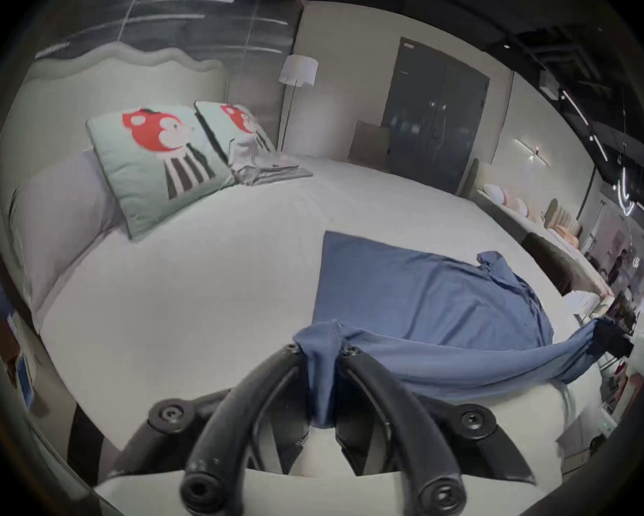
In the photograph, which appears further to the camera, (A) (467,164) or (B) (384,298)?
(A) (467,164)

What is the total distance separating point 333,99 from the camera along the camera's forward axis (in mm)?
2080

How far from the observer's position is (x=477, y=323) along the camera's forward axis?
0.944 ft

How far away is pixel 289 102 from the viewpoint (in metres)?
2.145

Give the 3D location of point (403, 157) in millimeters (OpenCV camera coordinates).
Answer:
(1155, -1420, 2458)

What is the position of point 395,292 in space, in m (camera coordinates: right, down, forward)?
(0.129, 0.061, 0.337)

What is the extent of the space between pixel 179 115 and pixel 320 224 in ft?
1.953

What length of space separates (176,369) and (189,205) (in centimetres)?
44.6

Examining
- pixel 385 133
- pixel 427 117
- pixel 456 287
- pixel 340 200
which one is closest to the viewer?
pixel 456 287

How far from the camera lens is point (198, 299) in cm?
26.2

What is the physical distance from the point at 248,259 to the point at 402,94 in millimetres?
2926

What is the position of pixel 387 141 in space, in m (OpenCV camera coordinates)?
(0.660, -1.179, 1.750)

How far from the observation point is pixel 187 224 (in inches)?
15.89

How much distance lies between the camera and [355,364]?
0.079m

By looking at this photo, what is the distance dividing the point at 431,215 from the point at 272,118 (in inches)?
90.05

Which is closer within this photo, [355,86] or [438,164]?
[355,86]

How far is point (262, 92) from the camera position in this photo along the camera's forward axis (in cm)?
158.7

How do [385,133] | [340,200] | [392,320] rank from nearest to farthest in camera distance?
[392,320] → [340,200] → [385,133]

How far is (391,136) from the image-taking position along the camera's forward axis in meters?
2.309

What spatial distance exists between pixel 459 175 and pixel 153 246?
345.5 centimetres

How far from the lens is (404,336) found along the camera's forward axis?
0.871ft

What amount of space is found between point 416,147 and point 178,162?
288.4cm
